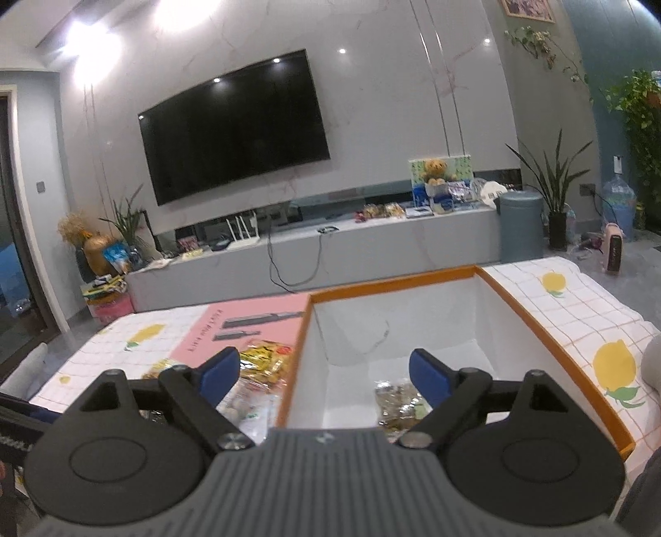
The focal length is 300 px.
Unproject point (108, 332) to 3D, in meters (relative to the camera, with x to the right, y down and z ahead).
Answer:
(-0.593, 0.143, 0.689)

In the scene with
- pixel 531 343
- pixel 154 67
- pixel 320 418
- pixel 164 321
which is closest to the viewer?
pixel 531 343

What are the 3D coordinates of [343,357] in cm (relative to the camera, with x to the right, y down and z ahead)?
(2.3, 10.1, 39.6)

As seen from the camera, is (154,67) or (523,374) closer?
(523,374)

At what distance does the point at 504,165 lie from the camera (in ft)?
5.113

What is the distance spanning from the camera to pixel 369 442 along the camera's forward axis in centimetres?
5.3

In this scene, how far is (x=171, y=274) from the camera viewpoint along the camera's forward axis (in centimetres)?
179.3

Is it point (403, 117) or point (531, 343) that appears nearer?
point (531, 343)

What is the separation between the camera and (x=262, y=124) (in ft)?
5.106

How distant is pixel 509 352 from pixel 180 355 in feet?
1.691

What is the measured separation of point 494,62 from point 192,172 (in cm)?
198.5

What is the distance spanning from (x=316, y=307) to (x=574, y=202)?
2118mm

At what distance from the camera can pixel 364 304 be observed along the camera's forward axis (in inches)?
14.37

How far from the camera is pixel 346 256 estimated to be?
1625 millimetres

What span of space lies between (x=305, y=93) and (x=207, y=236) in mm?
1113

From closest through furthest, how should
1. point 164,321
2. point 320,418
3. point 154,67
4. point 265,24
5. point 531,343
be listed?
point 531,343 < point 320,418 < point 164,321 < point 265,24 < point 154,67

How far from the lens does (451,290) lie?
1.154 feet

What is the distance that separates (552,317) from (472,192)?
136.2 cm

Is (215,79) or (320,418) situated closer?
(320,418)

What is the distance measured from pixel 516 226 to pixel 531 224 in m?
0.081

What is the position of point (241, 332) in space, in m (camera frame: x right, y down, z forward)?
(-0.156, 0.096, 0.550)

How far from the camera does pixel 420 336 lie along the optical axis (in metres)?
0.376

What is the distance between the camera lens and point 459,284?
348 mm
